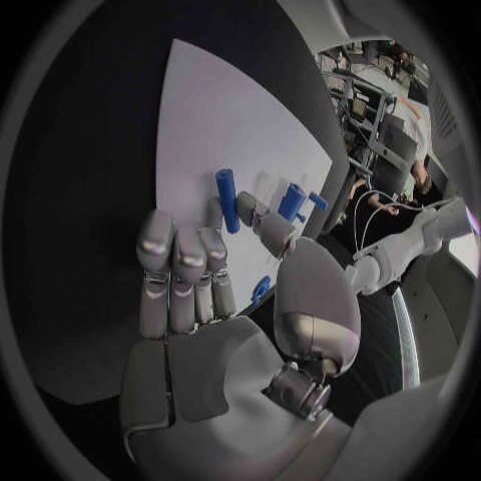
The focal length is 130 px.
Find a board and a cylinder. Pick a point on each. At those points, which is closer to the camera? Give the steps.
Board: pixel (211, 111), depth ~ 7.9 cm
Cylinder: pixel (228, 199), depth ~ 11.3 cm
Comparison: 7.9 < 11.3
Closer to the camera: board
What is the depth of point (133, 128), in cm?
5.7
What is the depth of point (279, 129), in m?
0.12
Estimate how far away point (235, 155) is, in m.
0.11
